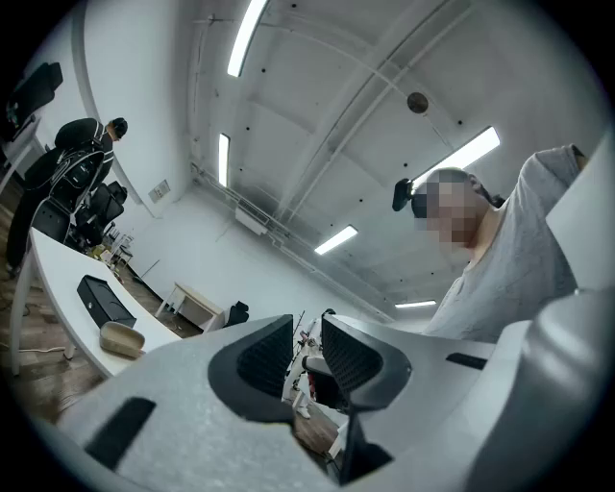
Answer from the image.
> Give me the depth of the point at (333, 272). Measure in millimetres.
3811mm.
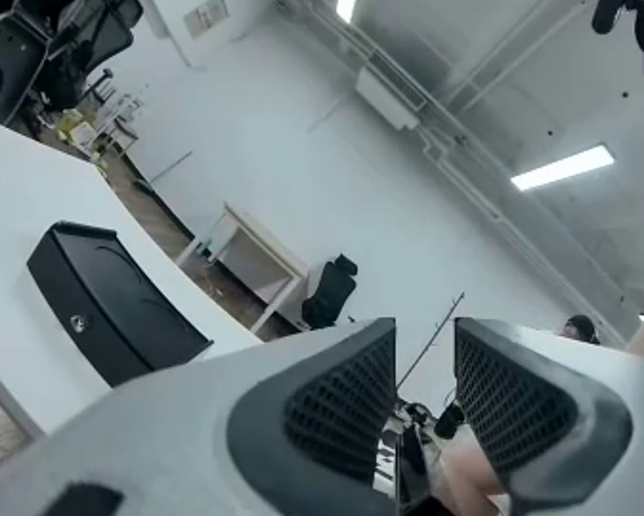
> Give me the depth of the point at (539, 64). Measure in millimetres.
1520mm.
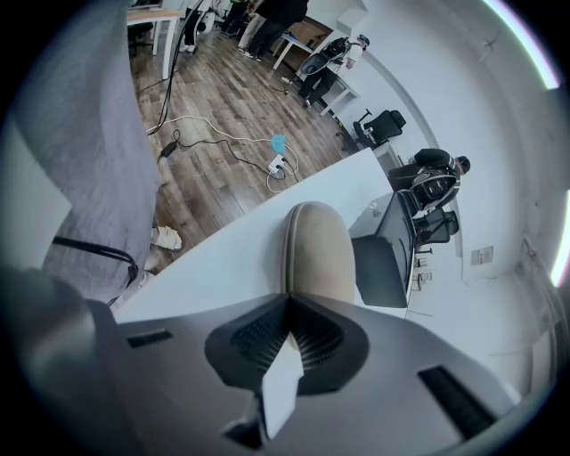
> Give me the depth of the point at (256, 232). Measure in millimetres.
128mm.
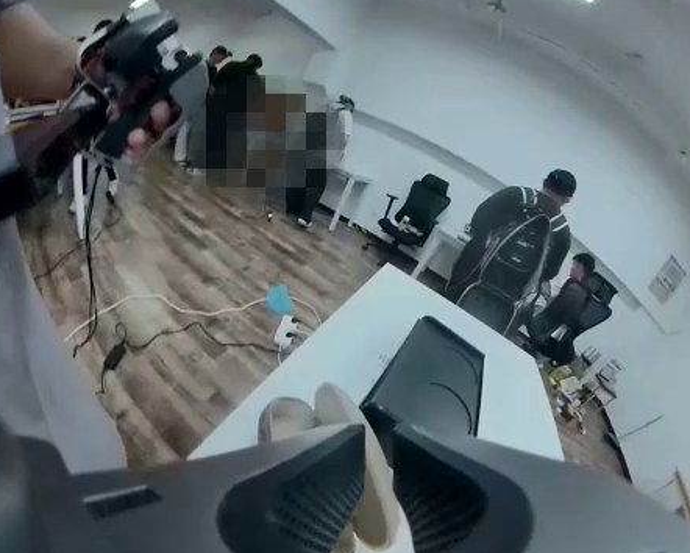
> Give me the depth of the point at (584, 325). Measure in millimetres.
1251mm.
